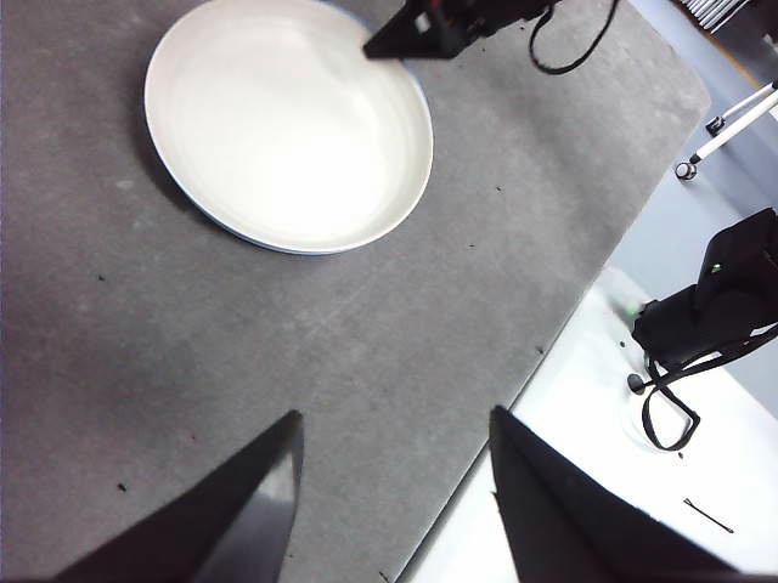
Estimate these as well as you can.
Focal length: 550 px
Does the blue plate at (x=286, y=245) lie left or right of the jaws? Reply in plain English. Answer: Measured against the claw, the blue plate at (x=286, y=245) lies left.
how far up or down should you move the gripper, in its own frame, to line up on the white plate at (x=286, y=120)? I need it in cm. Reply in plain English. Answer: In gripper coordinates, the vertical correction needed to align with the white plate at (x=286, y=120) is 4.5cm up.
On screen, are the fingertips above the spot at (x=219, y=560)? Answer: Yes.
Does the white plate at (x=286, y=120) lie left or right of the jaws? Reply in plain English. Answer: Measured against the claw, the white plate at (x=286, y=120) lies left.
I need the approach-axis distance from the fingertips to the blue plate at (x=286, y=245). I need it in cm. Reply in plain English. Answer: The remaining forward travel before the fingers are even with the blue plate at (x=286, y=245) is 25.7cm.
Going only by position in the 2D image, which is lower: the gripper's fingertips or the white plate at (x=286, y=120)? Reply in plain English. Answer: In the 2D image, the gripper's fingertips appear lower than the white plate at (x=286, y=120).
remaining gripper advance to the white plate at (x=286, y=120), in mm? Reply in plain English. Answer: The fingertips would come level with the white plate at (x=286, y=120) after a forward move of 353mm.
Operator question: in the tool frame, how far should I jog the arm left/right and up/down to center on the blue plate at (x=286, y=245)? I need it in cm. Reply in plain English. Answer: The in-plane displacement from the gripper axis to the blue plate at (x=286, y=245) amounts to 7.7cm left and 3.1cm down.
